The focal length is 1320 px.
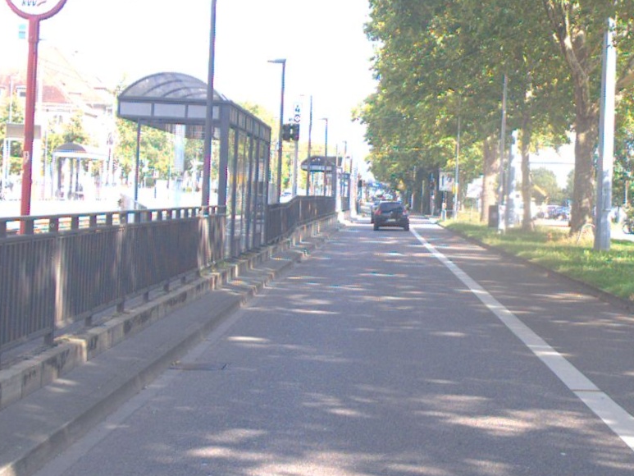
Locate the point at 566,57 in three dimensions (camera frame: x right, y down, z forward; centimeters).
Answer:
(823, -567, 4322)

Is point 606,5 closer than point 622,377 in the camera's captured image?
No

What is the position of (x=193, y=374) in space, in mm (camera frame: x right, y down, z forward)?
(-1103, 1158, 11954)

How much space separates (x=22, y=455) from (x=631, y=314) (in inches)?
485

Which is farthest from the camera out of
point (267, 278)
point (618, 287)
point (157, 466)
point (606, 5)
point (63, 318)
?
point (606, 5)

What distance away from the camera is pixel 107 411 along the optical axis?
361 inches

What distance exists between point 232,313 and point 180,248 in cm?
118

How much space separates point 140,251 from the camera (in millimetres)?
13714

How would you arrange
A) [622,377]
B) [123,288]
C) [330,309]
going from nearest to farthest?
1. [622,377]
2. [123,288]
3. [330,309]

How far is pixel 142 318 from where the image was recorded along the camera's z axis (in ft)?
43.2

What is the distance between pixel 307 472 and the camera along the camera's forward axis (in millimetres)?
7612

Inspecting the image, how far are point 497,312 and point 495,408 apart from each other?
871cm

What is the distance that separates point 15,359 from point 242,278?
13241 millimetres

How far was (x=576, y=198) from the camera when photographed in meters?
44.1

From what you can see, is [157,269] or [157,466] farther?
[157,269]

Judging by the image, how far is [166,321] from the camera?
1477 centimetres

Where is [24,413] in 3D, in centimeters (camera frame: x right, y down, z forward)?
(-186, 106, 858)

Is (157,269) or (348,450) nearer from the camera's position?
(348,450)

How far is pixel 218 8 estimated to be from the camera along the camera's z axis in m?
20.8

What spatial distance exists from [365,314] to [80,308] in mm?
7293

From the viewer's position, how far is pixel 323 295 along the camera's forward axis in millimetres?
21250

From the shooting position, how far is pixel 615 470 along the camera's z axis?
7655 millimetres

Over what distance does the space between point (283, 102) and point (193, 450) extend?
2800cm
